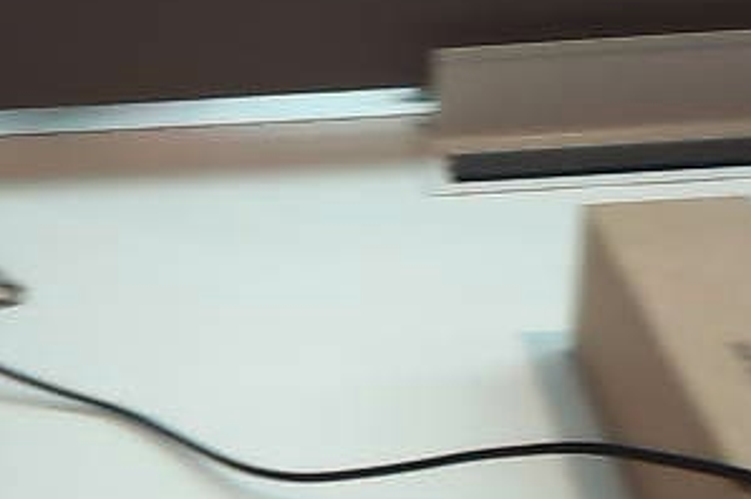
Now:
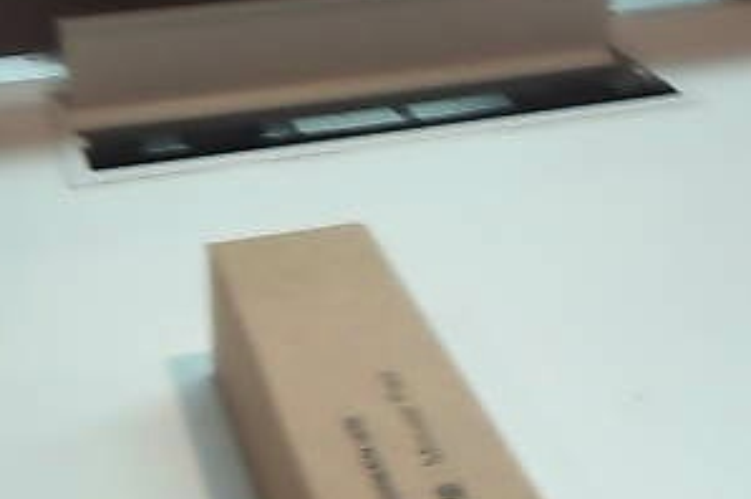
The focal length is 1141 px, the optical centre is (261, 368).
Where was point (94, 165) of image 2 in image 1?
[456, 178]
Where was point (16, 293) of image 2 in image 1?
[376, 271]
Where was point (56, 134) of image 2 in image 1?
[419, 154]
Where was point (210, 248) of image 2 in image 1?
[585, 209]
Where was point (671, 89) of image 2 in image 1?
out of view
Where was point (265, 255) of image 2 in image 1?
[645, 215]
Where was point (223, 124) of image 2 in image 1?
[588, 153]
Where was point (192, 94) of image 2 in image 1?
[557, 129]
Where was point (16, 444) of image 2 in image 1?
[369, 386]
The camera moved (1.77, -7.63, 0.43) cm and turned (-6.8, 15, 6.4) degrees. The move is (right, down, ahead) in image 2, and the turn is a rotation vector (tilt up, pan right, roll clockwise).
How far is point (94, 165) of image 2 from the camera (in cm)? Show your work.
Match in image 1: (456, 178)
Lens distortion: small
Corrected for the turn = (456, 178) rotated by (6.8, -15, -6.4) degrees = (126, 33)
Disparity in y = 33 - 165 = -132 px
Pixels from centre = 33 - 368 = -335 px
Depth = (focal length * move down - pixels from centre * move ahead) / disparity = (1141 * (-7.63) - (-335) * 0.43) / (-132) = (-8705.83 - (-144.05)) / (-132) = -8561.78 / (-132) = 64.9 cm
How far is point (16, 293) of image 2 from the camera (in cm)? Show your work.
Match in image 1: (376, 271)
Lens distortion: small
Corrected for the turn = (376, 271) rotated by (6.8, -15, -6.4) degrees = (55, 135)
Disparity in y = 135 - 293 = -158 px
Pixels from centre = 135 - 368 = -233 px
Depth = (focal length * move down - pixels from centre * move ahead) / disparity = (1141 * (-7.63) - (-233) * 0.43) / (-158) = (-8705.83 - (-100.19)) / (-158) = -8605.64 / (-158) = 54.5 cm
